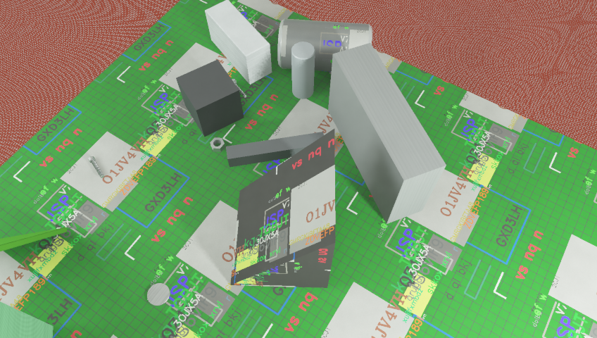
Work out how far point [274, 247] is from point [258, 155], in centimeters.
14.7 cm
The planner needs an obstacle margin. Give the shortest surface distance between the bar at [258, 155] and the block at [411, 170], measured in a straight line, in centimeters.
2.5 cm
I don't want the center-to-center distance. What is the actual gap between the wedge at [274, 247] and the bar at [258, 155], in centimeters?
3.5 cm
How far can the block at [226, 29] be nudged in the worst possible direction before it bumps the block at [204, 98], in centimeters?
3.2 cm
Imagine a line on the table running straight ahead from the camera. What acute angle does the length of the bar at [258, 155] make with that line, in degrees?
80°
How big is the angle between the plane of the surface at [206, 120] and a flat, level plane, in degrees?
90°
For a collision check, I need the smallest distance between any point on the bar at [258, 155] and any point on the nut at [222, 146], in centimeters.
1.0 cm
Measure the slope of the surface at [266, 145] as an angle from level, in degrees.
0°
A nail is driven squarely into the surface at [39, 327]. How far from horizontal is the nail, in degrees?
0°
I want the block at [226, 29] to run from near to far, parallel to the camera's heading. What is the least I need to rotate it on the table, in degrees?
36°
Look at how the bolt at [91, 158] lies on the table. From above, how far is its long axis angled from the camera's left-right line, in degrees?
53°
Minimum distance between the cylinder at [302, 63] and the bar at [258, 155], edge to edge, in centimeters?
6.9 cm
